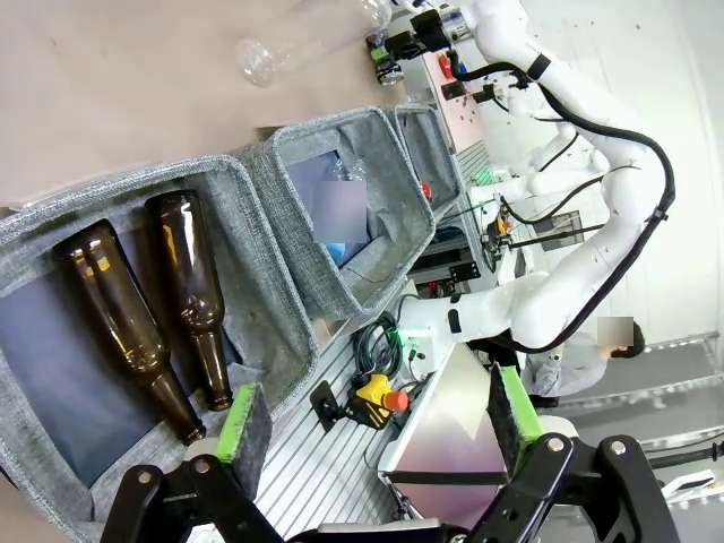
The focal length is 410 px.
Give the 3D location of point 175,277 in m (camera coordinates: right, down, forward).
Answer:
(-0.154, 0.000, 0.314)

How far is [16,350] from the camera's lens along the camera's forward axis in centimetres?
21.3

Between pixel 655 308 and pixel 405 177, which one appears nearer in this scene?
pixel 405 177

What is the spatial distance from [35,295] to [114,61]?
0.239 metres

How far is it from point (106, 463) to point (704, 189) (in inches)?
151.35

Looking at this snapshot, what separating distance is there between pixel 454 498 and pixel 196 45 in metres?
0.919

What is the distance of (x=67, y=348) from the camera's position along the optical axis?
0.823ft

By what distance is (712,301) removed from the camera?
8.988ft

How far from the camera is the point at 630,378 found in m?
3.015

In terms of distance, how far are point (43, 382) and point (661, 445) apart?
335.6 cm

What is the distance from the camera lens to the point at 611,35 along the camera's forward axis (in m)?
2.373

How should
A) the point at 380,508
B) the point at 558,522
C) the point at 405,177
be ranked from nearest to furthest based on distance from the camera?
the point at 405,177, the point at 380,508, the point at 558,522

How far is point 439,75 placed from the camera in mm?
1774

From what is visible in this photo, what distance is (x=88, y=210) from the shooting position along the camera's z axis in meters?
0.279

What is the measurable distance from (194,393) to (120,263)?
5.67 inches

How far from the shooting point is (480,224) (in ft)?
6.202

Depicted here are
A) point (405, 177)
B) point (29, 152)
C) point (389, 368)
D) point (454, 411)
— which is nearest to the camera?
point (29, 152)

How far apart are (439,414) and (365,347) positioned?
312 mm

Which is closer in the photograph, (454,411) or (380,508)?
(380,508)

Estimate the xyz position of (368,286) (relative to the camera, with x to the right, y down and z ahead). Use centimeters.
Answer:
(0.7, 1.2, 53.3)

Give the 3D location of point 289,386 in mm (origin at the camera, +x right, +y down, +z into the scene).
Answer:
(-70, 103, 374)

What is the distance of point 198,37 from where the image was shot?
0.412 m

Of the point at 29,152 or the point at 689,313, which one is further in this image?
the point at 689,313
